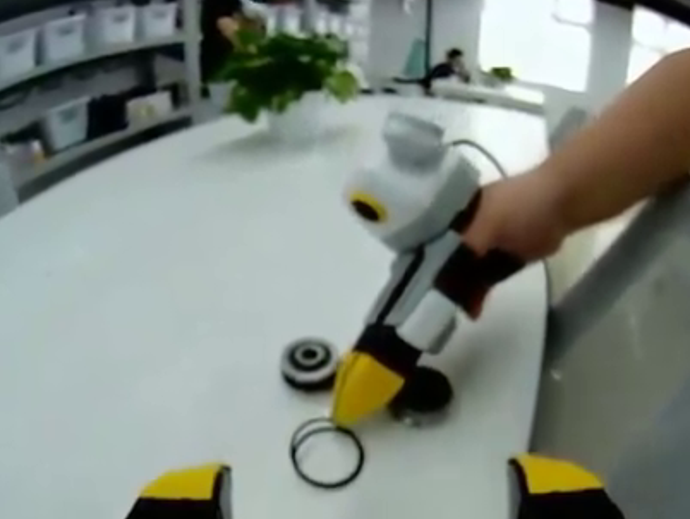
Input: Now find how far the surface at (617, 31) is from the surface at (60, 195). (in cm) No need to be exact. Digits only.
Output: 558
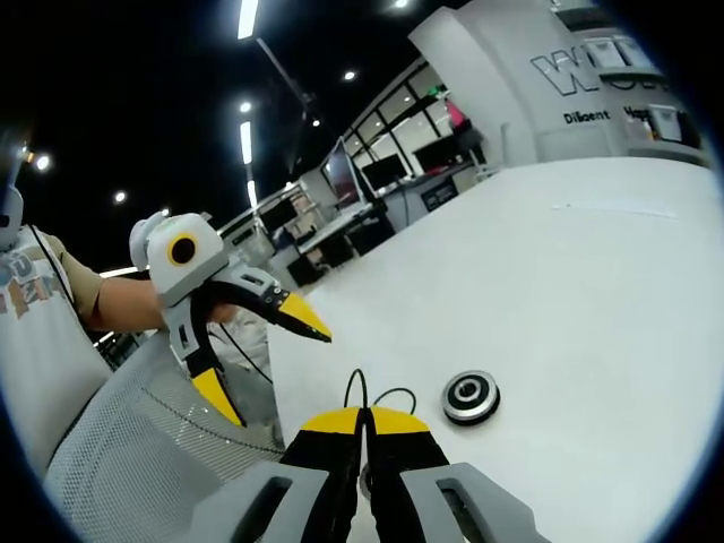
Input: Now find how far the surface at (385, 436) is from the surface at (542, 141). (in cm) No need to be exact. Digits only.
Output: 129
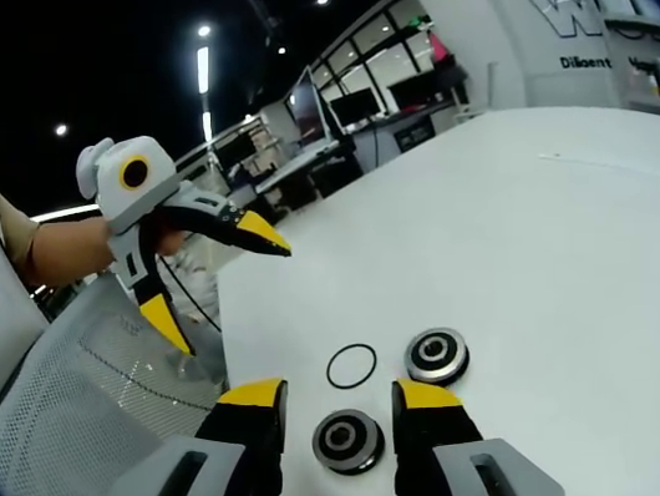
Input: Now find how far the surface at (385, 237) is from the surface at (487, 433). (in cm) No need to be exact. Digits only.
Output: 28
